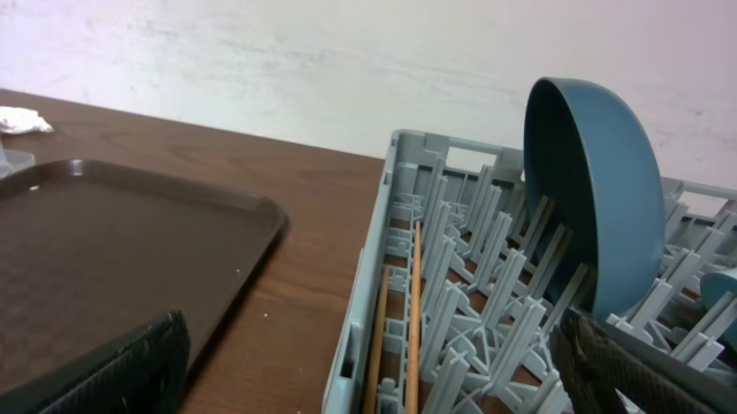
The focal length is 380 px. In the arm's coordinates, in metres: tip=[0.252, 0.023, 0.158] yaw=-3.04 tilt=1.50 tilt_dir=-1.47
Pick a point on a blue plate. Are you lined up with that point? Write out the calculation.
Blue plate: at (590, 156)
Spot straight below the gripper: below the picture
Gap right in the picture ≈ 0.129 m
Gap up in the picture ≈ 0.137 m
Picture right, in the arm's axes = (cos(yaw), sin(yaw)) = (cos(-3.04), sin(-3.04)) = (-0.995, -0.101)
Picture up, in the arm's axes = (-sin(yaw), cos(yaw)) = (0.101, -0.995)
Move = gap right × picture right + gap up × picture up = 0.129 × (-0.995, -0.101) + 0.137 × (0.101, -0.995) = (-0.115, -0.149) m
Goal = tip + move = (0.252, 0.023) + (-0.115, -0.149) = (0.137, -0.126) m
Distance to move = √((-0.115)² + (-0.149)²) = 0.188 m
Lined up (within 0.02 m)? 0.188 ≥ 0.02, so no
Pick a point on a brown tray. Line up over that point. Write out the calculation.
Brown tray: at (134, 243)
Spot straight below the gripper: below the picture
Gap right in the picture ≈ -0.209 m
Gap up in the picture ≈ 0.226 m
Picture right, in the arm's axes = (cos(yaw), sin(yaw)) = (cos(-3.04), sin(-3.04)) = (-0.995, -0.101)
Picture up, in the arm's axes = (-sin(yaw), cos(yaw)) = (0.101, -0.995)
Move = gap right × picture right + gap up × picture up = -0.209 × (-0.995, -0.101) + 0.226 × (0.101, -0.995) = (0.231, -0.204) m
Goal = tip + move = (0.252, 0.023) + (0.231, -0.204) = (0.483, -0.181) m
Distance to move = √(0.231² + (-0.204)²) = 0.308 m
Already lined up (within 0.02 m)? 0.308 ≥ 0.02, so no
